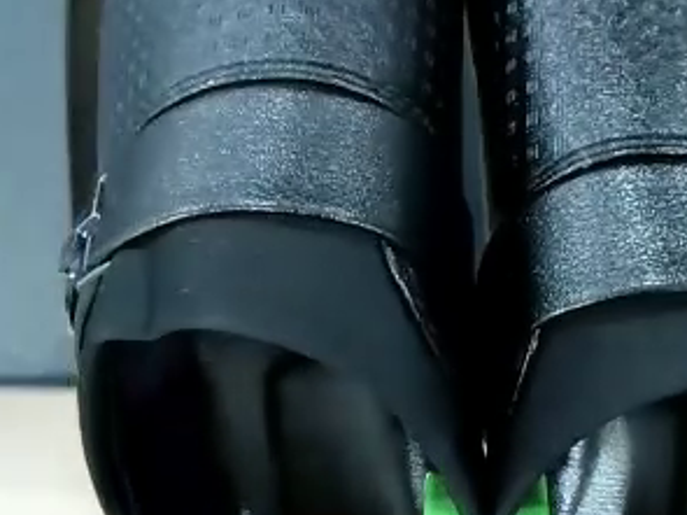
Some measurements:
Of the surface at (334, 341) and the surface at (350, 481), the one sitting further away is the surface at (350, 481).
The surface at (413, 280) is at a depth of 4.8 in.
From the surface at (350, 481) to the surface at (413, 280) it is 1.5 in.
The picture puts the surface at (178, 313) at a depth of 4.5 in.
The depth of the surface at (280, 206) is 4.6 in.
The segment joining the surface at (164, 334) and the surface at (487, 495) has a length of 2.0 in.
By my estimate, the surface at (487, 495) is 4.6 in from the camera.
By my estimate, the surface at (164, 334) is 4.5 in from the camera.
